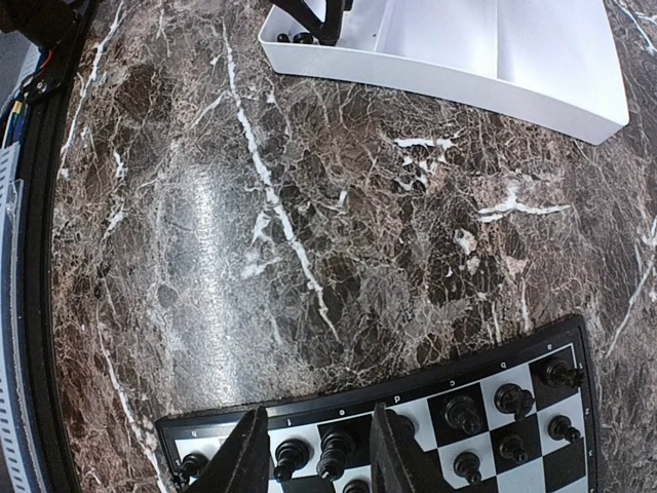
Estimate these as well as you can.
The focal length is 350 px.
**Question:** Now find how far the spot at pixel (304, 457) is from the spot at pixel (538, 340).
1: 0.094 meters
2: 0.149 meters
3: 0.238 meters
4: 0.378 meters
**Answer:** 2

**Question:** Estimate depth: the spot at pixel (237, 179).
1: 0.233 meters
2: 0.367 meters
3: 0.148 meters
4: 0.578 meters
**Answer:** 1

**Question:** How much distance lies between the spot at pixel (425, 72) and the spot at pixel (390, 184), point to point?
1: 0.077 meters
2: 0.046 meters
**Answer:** 1

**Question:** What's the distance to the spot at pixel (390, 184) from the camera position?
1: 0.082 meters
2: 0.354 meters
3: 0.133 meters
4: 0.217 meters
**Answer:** 4

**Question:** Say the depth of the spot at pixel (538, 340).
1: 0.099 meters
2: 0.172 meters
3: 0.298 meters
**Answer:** 2

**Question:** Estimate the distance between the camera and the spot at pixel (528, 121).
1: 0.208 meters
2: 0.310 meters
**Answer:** 1

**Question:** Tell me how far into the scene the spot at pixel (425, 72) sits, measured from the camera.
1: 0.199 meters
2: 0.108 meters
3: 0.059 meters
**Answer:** 1

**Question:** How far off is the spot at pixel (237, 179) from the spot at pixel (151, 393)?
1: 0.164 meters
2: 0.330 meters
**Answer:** 1

